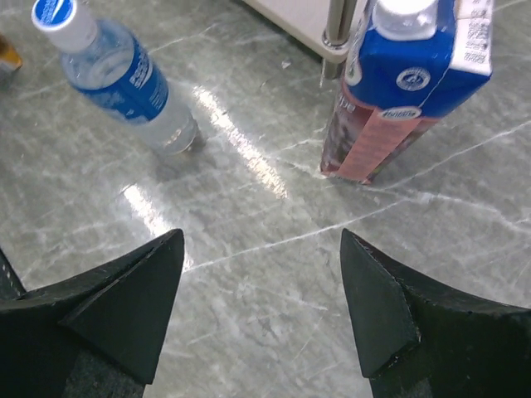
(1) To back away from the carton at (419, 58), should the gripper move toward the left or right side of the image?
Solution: left
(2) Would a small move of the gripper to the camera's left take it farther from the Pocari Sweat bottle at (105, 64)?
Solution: no
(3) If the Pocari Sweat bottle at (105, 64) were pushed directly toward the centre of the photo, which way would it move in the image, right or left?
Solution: right
